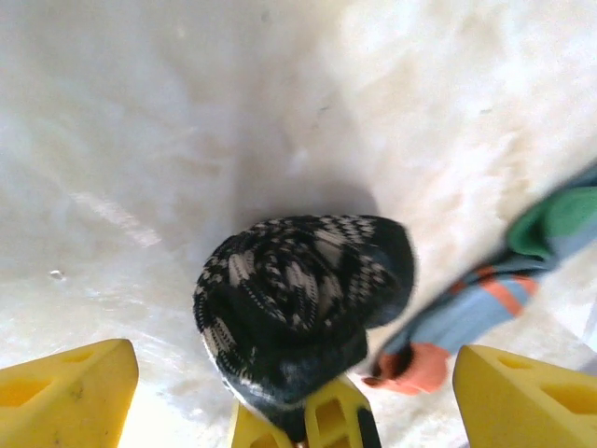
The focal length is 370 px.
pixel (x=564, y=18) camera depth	143 millimeters
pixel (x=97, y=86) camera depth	95 millimeters
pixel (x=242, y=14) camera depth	98 millimeters
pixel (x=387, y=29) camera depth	117 millimeters
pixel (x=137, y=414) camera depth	193 millimeters
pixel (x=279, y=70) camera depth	112 millimeters
